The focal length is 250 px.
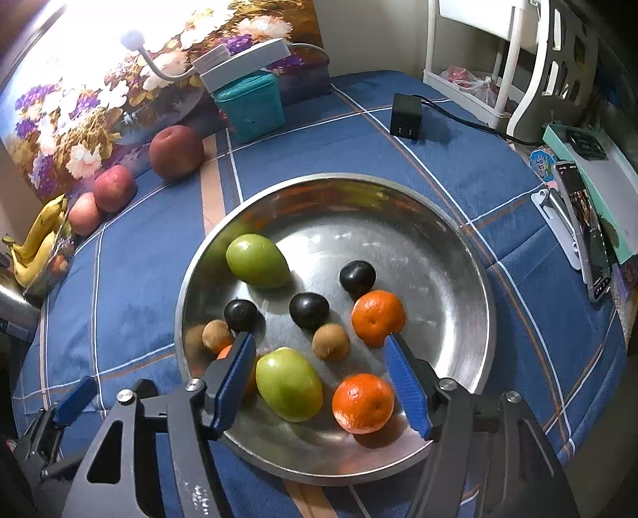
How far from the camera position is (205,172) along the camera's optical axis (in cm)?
27.7

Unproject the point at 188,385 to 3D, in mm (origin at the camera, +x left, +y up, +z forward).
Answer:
(46, -40, 72)

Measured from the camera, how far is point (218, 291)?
195 millimetres

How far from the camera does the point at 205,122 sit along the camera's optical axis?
306 millimetres

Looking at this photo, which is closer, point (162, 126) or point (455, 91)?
point (162, 126)

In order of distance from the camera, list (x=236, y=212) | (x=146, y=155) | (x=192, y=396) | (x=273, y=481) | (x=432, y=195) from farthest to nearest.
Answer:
(x=146, y=155)
(x=432, y=195)
(x=236, y=212)
(x=273, y=481)
(x=192, y=396)

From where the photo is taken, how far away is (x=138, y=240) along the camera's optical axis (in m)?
0.248

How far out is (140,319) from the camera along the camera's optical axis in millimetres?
203

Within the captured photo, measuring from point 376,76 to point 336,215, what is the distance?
0.393 m

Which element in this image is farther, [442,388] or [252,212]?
[252,212]

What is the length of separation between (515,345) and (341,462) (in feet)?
0.551

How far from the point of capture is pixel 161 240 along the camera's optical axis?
240 millimetres

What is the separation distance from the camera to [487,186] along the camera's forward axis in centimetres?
22.2

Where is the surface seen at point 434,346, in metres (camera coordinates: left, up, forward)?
(-0.088, -0.055, 0.164)

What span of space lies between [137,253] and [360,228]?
260 mm

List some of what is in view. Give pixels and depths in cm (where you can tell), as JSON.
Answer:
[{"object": "steel bowl", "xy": [419, 247], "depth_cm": 19.4}, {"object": "teal box", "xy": [249, 106], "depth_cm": 24.8}, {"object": "black adapter", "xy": [406, 116], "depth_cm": 23.6}, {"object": "phone", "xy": [586, 235]}]

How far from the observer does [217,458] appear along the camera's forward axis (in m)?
0.144

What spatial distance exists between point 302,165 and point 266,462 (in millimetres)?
279
